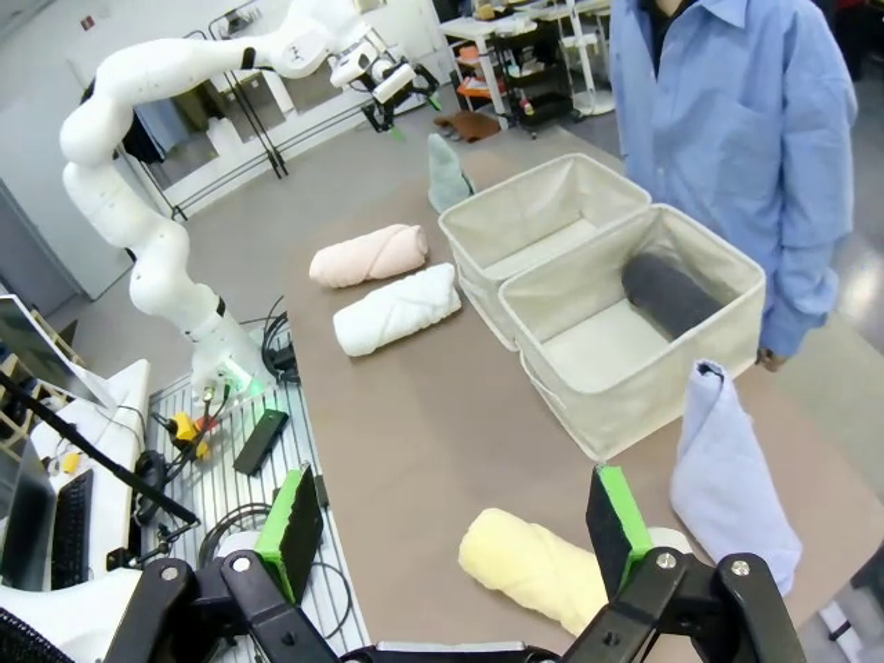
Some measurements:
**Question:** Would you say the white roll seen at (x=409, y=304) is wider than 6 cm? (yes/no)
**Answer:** Yes.

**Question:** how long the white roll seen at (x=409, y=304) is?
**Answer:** Roughly 20.3 cm.

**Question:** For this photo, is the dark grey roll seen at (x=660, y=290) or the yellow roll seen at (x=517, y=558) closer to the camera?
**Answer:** The yellow roll.

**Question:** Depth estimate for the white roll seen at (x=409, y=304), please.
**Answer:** Roughly 79.2 cm.

